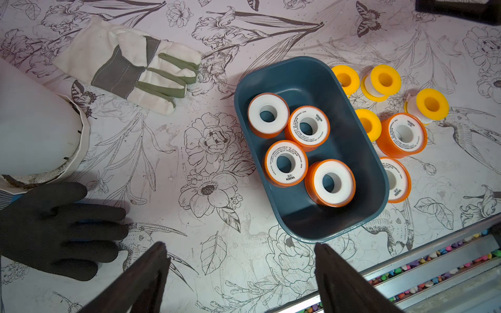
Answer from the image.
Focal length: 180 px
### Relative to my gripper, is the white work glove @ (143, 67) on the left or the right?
left

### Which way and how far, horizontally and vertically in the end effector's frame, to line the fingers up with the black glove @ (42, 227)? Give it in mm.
282 millimeters to the left and 112 millimeters down

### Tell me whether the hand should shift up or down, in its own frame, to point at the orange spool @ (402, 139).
down

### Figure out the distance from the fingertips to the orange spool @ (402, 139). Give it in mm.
380 millimeters

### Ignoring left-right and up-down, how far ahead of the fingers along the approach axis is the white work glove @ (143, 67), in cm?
31.1 centimeters

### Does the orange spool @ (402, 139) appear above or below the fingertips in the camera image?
above

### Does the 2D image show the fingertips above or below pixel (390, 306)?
above

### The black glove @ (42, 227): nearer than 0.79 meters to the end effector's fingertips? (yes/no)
yes

